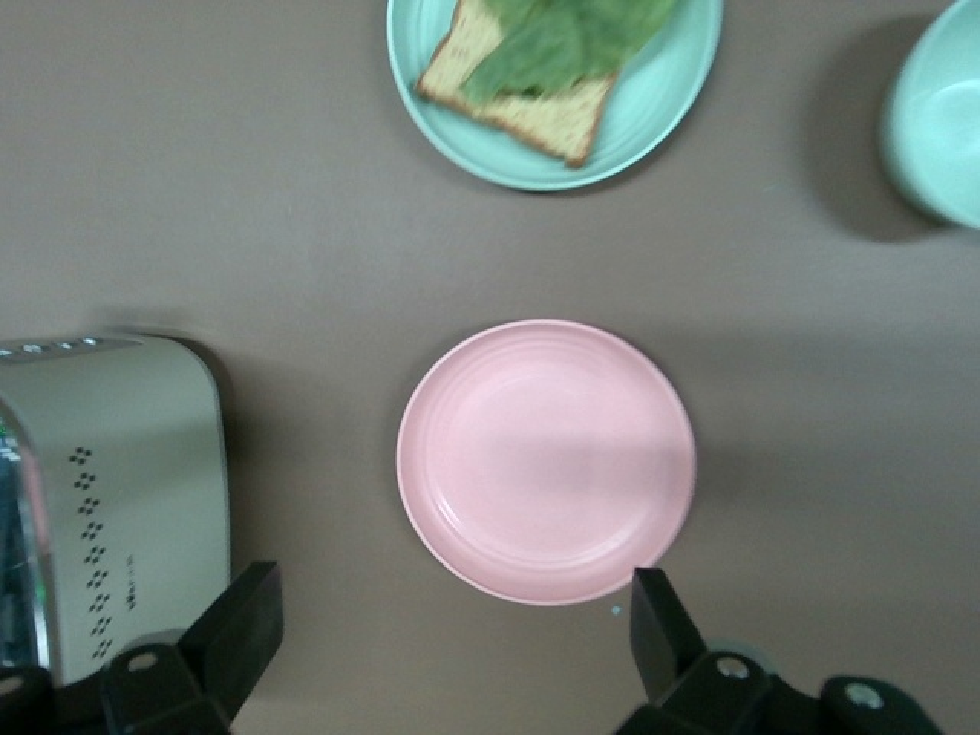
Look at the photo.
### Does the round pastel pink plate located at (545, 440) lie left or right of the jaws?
right

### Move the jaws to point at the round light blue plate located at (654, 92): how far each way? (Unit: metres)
Go 0.111 m right and 0.220 m up.

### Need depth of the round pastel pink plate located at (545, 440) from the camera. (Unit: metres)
The depth is 0.416 m.

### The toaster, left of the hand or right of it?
Left, that's it.

